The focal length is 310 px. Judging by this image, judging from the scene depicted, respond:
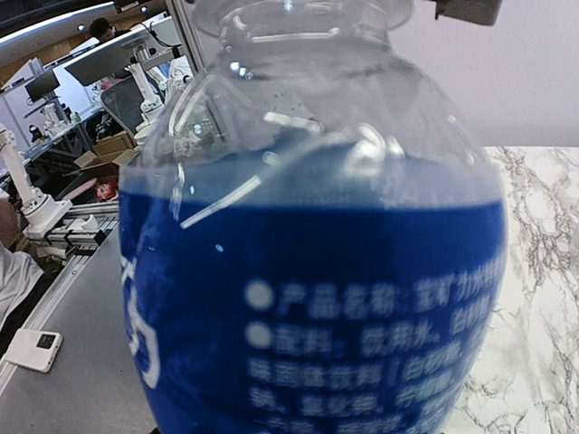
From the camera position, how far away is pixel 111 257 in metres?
0.578

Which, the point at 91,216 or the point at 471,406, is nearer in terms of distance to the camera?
the point at 471,406

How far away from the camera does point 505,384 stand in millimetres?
226

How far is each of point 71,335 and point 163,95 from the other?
105.6cm

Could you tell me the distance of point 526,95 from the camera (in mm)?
487

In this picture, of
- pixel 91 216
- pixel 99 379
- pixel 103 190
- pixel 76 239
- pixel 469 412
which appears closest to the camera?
pixel 469 412

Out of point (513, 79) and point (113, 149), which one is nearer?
point (513, 79)

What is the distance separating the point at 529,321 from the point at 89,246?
0.825 meters

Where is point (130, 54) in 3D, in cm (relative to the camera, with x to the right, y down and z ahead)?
(-44.6, -47.2, 76.6)

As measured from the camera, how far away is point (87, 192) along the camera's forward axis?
89.75 inches

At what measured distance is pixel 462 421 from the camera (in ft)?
0.708

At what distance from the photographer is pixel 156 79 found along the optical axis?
1124mm

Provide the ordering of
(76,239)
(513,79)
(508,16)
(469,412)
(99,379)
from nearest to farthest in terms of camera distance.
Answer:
(469,412), (99,379), (508,16), (513,79), (76,239)

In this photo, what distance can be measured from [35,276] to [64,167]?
261.5 centimetres

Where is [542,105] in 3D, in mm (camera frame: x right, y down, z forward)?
(567, -238, 485)

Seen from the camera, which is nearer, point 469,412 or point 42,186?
point 469,412

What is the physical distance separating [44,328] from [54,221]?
0.395 metres

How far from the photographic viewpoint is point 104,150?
2.562 metres

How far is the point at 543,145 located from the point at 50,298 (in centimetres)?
114.6

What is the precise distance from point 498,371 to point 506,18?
608 mm

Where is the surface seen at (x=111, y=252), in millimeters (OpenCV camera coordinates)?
(-357, 80, 587)

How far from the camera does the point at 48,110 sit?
223.9 cm

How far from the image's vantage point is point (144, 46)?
75.1 centimetres
